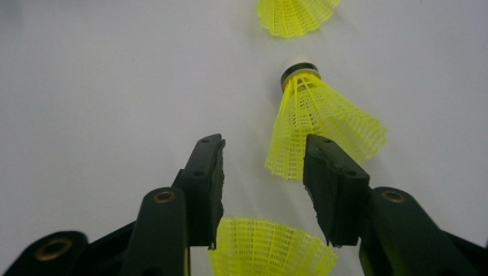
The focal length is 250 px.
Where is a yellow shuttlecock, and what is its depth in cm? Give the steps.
Position in the image: (291, 17)
Edges: (260, 18), (327, 18)
Span in the image = 327 - 260 = 67 px
Physical span ≈ 5.3 cm
Depth = focal length * physical span / span in the image = 250 * 5.3 / 67 = 19.8 cm
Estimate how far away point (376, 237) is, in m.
0.063
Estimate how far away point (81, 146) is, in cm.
17.2
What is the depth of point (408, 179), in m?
0.164
